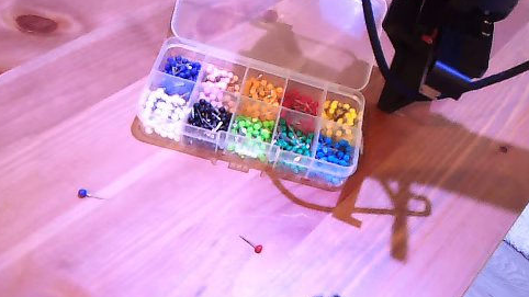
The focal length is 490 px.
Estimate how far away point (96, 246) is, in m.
0.242
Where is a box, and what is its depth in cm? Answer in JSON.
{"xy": [269, 47], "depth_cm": 33.8}
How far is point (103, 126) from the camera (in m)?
0.276
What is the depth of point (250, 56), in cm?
33.1
